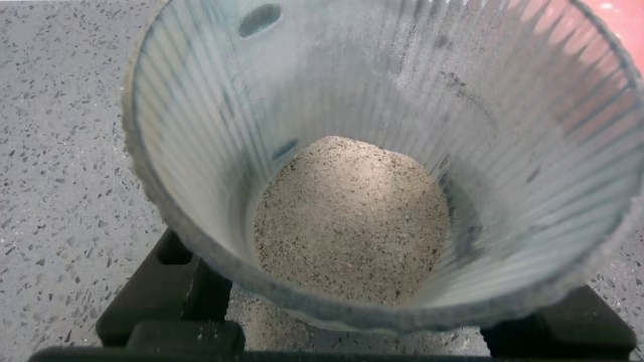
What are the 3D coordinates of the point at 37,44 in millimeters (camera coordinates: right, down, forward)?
(-185, -90, 214)

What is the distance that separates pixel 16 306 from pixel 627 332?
20.4cm

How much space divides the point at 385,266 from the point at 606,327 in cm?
7.9

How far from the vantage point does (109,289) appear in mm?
139

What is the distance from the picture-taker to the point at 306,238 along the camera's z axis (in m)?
0.15

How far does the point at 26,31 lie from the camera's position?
8.66 inches

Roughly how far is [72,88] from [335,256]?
0.19 m

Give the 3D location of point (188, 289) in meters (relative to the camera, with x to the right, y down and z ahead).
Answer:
(-0.030, 0.025, 0.075)

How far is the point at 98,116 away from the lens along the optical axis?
18.5 centimetres

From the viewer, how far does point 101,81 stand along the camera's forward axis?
0.20 metres

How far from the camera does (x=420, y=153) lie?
0.16 meters

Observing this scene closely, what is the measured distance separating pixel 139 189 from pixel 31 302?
0.205 feet

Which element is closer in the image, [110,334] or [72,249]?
[110,334]

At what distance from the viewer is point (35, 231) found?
152mm

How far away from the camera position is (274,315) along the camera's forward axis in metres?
0.13

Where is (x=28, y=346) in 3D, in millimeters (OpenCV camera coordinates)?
(-115, 67, 129)

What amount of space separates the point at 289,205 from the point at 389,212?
47 mm

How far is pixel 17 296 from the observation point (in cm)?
13.8

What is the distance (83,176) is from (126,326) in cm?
13.2

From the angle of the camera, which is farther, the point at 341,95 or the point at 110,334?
the point at 341,95
